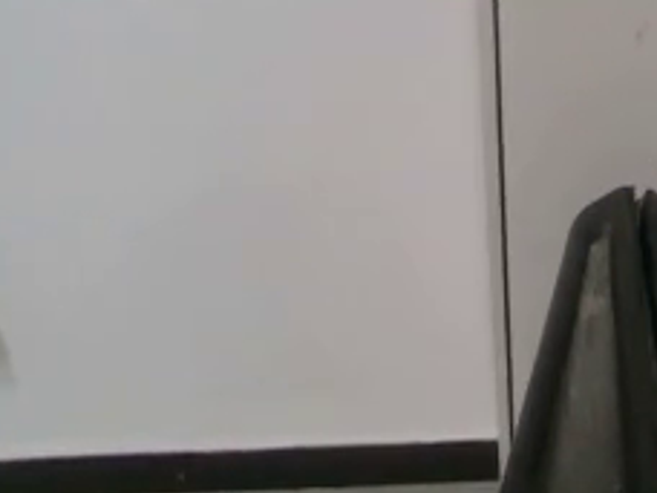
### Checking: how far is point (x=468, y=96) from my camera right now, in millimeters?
829

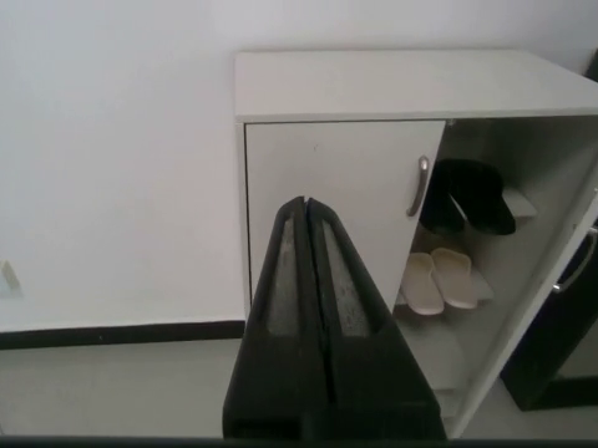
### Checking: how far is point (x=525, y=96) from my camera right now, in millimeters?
528

